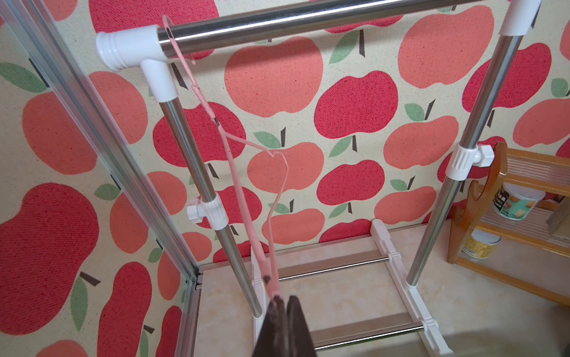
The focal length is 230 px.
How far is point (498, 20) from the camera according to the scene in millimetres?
446

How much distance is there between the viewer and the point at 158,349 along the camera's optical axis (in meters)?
0.53

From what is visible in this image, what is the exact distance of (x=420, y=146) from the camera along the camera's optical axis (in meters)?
0.59

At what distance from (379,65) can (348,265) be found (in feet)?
1.54

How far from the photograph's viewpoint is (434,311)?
1.831ft

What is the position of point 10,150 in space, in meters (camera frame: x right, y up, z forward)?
(-0.339, 0.033, 0.288)

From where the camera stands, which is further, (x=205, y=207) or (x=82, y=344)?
(x=82, y=344)

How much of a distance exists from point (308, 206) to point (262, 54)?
380mm

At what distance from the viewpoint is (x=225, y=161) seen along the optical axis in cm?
53.0

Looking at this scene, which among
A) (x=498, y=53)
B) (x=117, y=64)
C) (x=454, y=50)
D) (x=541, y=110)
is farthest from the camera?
(x=541, y=110)

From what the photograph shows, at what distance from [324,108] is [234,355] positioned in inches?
21.87

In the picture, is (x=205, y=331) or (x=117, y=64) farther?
(x=205, y=331)

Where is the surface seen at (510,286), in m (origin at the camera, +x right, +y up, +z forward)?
(0.549, -0.246, 0.580)

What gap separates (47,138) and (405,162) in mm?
712

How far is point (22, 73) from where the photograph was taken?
1.037 ft

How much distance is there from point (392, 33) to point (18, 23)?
575 millimetres

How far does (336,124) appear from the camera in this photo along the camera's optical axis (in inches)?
20.48

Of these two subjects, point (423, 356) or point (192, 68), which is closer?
point (192, 68)

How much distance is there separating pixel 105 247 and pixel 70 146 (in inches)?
6.72

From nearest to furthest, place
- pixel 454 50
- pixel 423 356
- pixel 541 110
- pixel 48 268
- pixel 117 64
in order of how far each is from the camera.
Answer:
1. pixel 117 64
2. pixel 48 268
3. pixel 454 50
4. pixel 423 356
5. pixel 541 110

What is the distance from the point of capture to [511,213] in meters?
0.53

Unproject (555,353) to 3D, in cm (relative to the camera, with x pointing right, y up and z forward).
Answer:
(54.6, -33.0, 48.3)

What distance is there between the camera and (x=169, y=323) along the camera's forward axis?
58.8cm
